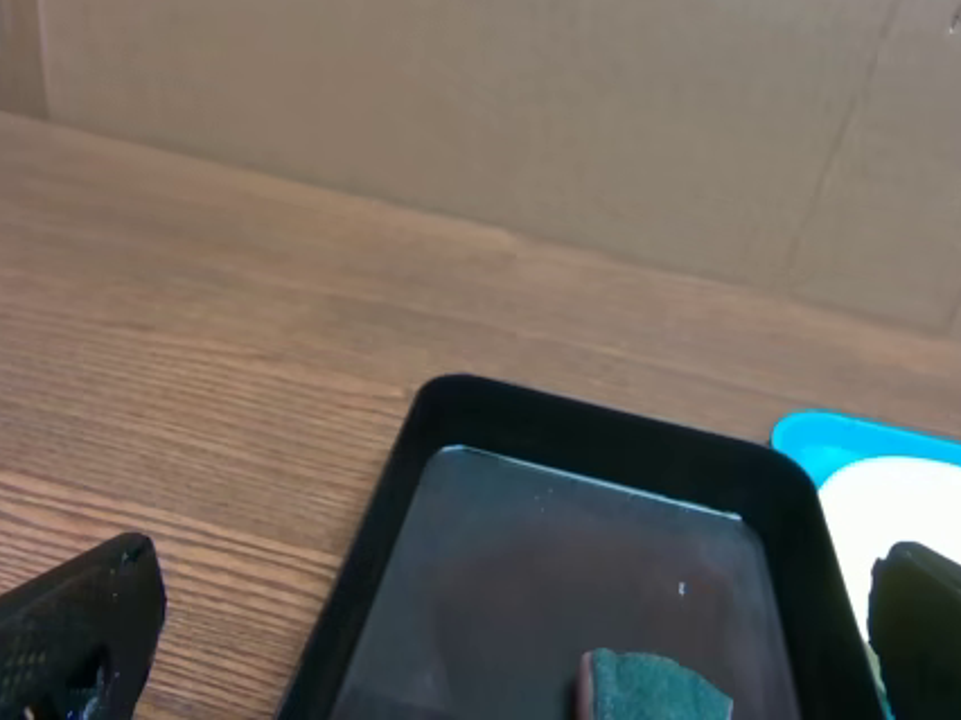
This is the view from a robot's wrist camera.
From the wrist camera, does the black tray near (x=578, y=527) show up left or right of the gripper?

right

Estimate the camera's range to the black tray. Report lengths in cm. Leave out the unit.

34.0

